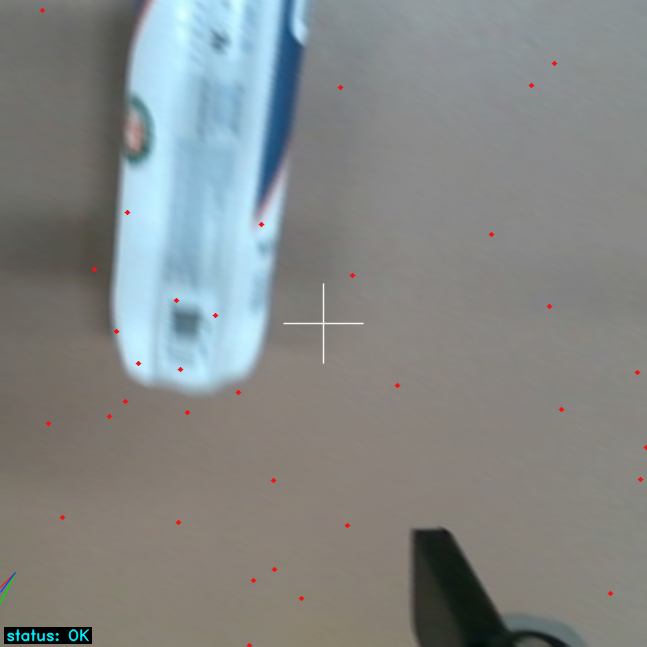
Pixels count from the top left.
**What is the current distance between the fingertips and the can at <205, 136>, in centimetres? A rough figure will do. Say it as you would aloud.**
Eighteen centimetres.

